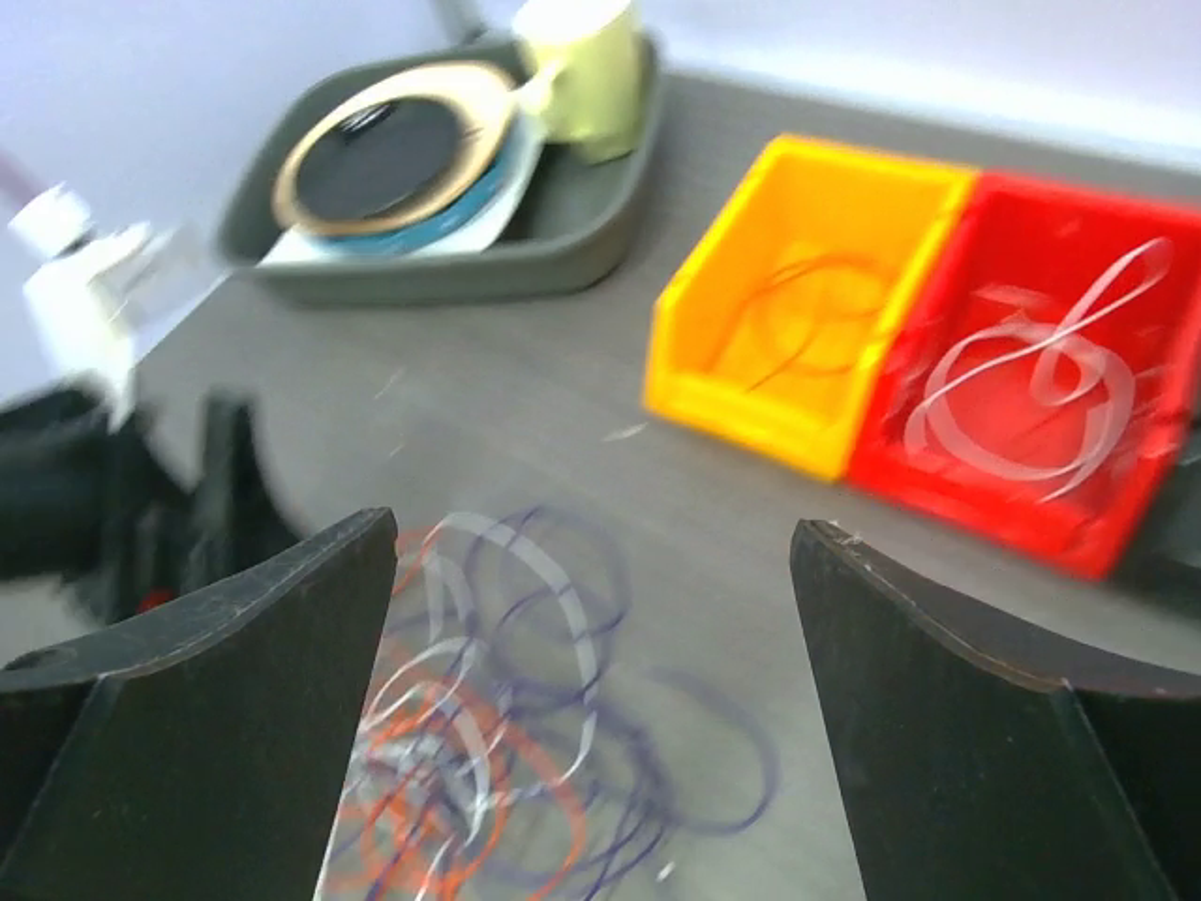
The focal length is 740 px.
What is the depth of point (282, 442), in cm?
53.2
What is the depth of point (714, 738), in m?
0.353
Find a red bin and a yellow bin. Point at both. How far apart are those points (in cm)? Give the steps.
Red bin: at (1033, 404), depth ≈ 39.6 cm
Yellow bin: at (781, 314), depth ≈ 47.3 cm
Offset across the image ≈ 13.4 cm
Depth offset = 47.3 - 39.6 = 7.7 cm
Total distance = √(offset across the image² + depth offset²) = √(13.4² + 7.7²) = 15.5 cm
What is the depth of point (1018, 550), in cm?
36.2
